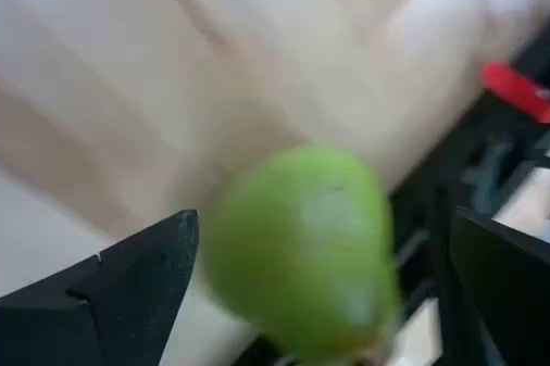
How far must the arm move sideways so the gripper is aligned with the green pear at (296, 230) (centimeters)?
left by 1
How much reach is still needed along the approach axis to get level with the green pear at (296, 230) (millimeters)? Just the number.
18
